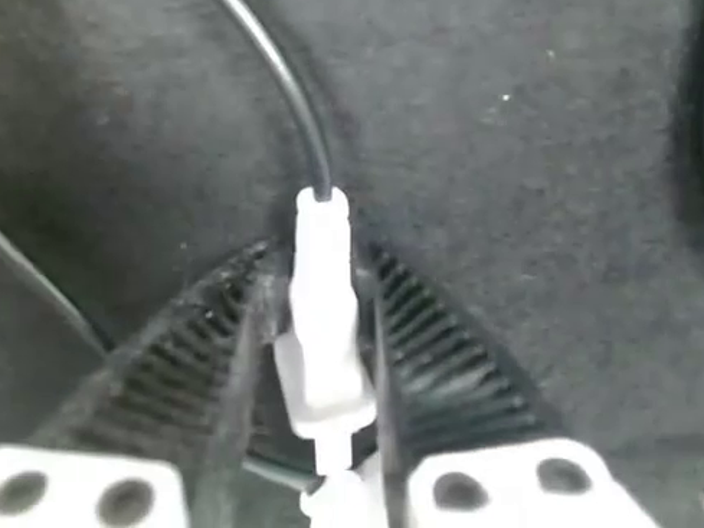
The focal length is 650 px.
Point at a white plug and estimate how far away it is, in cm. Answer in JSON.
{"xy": [324, 380], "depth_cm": 11.7}
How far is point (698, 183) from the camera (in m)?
0.120
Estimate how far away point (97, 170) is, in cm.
11.9
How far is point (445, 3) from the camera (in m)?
0.108
